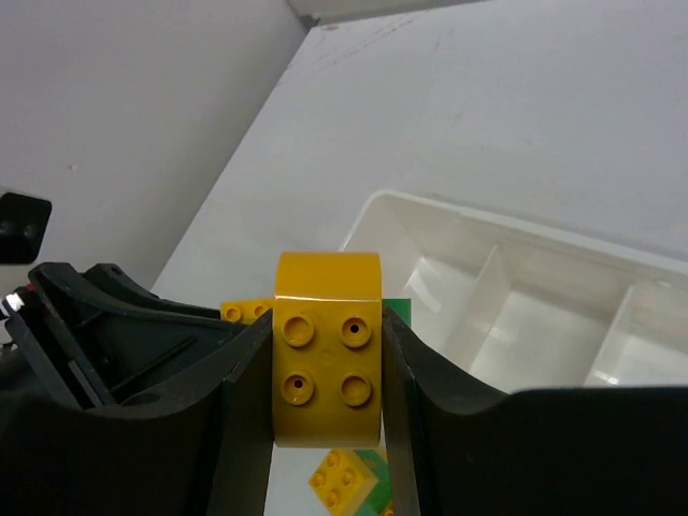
- the surface at (424, 312) z distance from camera: 378mm
- 3D distance between the surface at (220, 357) and the surface at (320, 257): 47mm
- the surface at (424, 312) to the surface at (359, 162) dist: 221mm
- the surface at (453, 55) distance from the surface at (123, 334): 473mm
- the surface at (359, 162) depth from viewpoint: 515mm
- the surface at (320, 257)/the surface at (123, 334) closer to camera: the surface at (320, 257)
- the surface at (220, 357) depth from viewpoint: 98mm
- the surface at (453, 55) z distance from camera: 507mm
